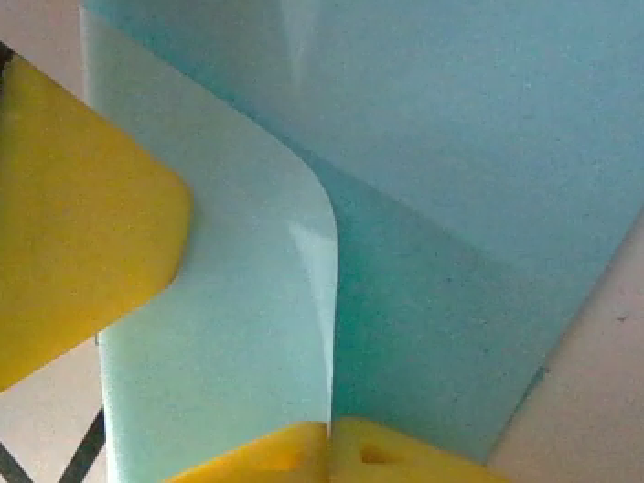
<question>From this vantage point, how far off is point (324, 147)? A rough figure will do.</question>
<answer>around 10 centimetres</answer>
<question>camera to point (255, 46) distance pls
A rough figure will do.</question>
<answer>around 11 centimetres</answer>
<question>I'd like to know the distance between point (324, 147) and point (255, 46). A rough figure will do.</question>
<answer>around 2 centimetres</answer>
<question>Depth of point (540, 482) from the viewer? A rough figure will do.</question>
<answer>around 9 centimetres</answer>
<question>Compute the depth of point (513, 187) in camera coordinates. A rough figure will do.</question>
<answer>around 9 centimetres</answer>
